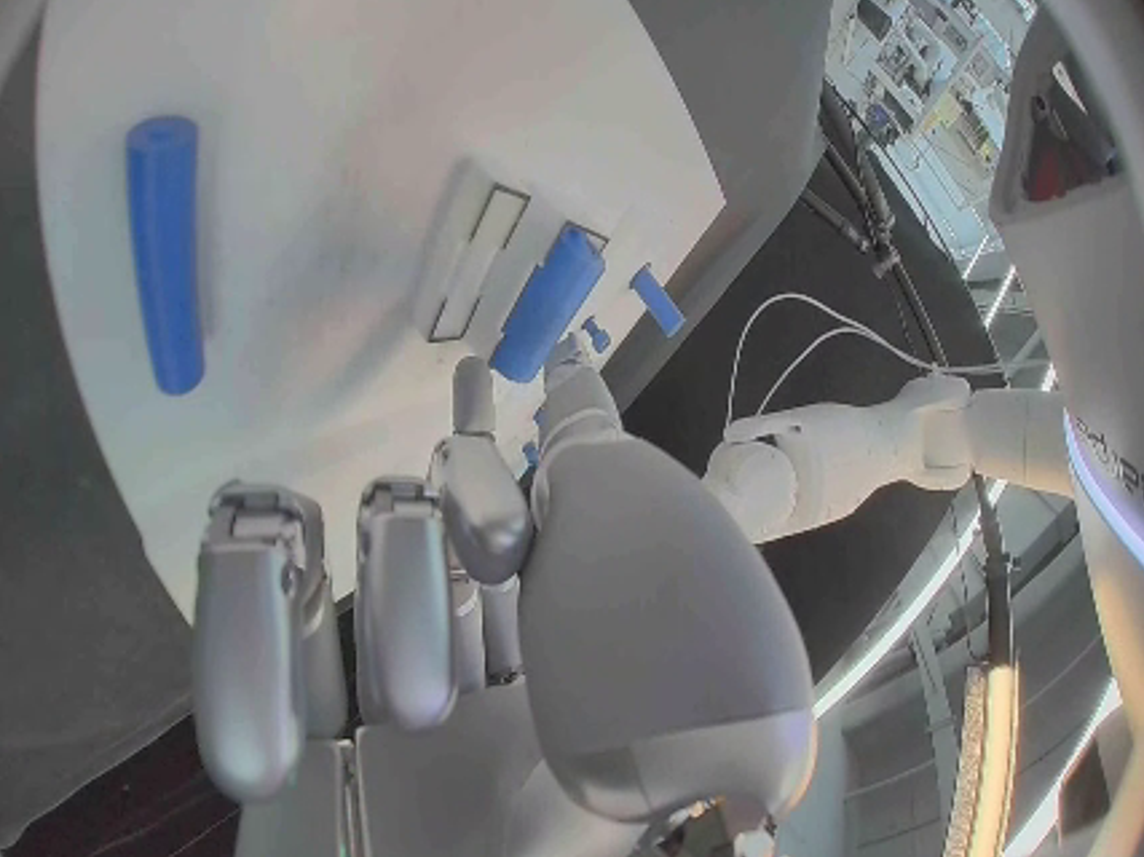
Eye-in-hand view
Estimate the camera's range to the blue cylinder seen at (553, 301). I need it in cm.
14.2
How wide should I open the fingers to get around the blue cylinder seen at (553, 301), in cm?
2.2
